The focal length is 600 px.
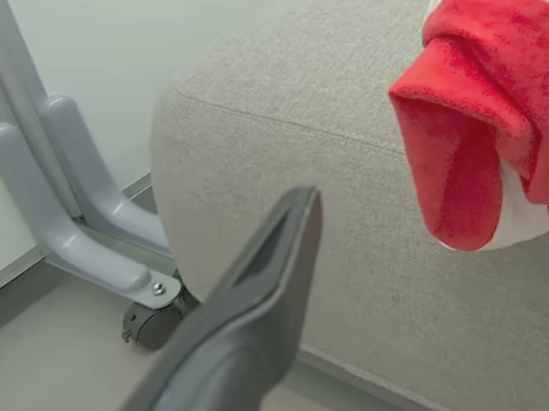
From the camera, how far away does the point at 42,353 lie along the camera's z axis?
2.558 feet

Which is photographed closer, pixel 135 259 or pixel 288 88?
pixel 288 88

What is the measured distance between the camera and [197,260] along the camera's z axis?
1.908 feet

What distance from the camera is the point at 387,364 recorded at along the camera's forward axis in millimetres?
478

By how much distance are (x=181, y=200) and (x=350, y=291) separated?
0.179m

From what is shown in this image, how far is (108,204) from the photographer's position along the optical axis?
84.1cm

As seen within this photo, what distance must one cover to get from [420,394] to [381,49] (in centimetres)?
27.9

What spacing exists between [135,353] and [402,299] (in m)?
0.418

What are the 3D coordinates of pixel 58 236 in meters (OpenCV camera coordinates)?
(-0.252, 0.035, 0.804)

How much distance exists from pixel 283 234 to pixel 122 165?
811 mm

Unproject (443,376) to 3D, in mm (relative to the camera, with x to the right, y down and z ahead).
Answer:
(126, 129, 440)

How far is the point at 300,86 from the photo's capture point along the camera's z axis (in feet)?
1.524

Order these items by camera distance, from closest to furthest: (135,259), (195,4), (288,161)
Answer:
(288,161) → (135,259) → (195,4)

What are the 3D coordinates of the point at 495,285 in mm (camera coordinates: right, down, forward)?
(138, 51, 362)

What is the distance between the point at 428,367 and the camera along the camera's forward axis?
1.458ft

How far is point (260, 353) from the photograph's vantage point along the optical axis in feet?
0.268

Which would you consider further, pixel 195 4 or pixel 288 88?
pixel 195 4

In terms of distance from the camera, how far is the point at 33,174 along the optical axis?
2.538ft

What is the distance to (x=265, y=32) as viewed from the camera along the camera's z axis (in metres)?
0.536

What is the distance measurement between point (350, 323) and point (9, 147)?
0.466m

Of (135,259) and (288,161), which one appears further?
(135,259)

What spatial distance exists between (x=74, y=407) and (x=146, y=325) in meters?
0.107

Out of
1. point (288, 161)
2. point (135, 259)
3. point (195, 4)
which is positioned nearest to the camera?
point (288, 161)
